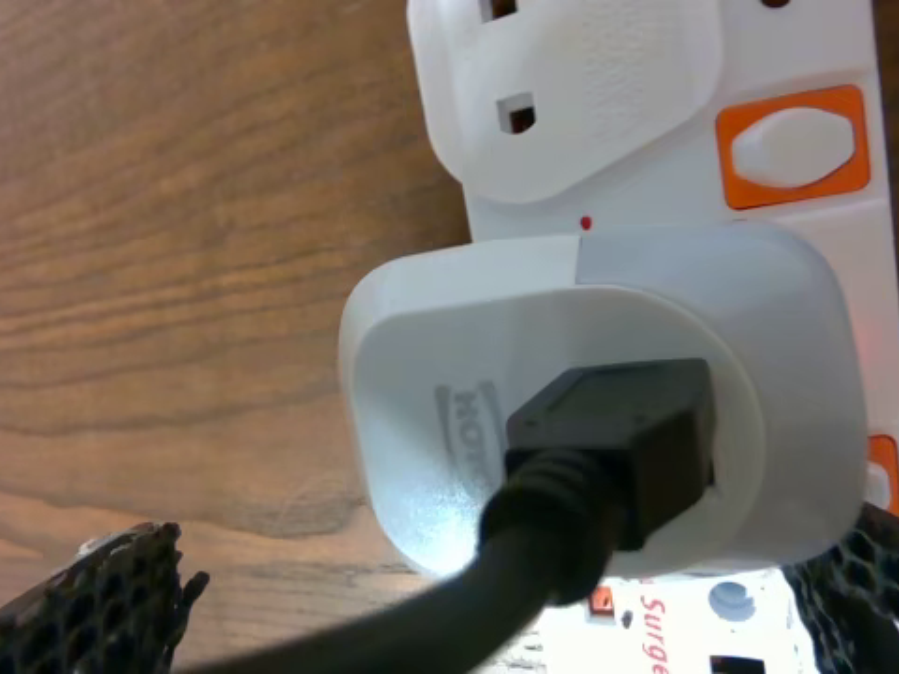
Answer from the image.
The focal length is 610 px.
how much sideways and how much vertical for the gripper to target the orange switch at [768, 122]
a) right by 0.047 m and up by 0.062 m
b) right by 0.047 m and down by 0.062 m
c) left by 0.047 m and up by 0.062 m
d) left by 0.047 m and down by 0.062 m
a)
Along the line the hand is pointing, how far ahead of the fingertips does the orange switch at [768, 122] lie?
a) 0.043 m
b) 0.024 m
b)
The distance from the gripper fingertips to the white plug block at [564, 81] is what?
a) 0.078 m
b) 0.042 m
c) 0.012 m
d) 0.022 m
a)
Could you work out how far sideways the hand has to go to line up with the white adapter at [472, 319], in m?
Right by 0.002 m
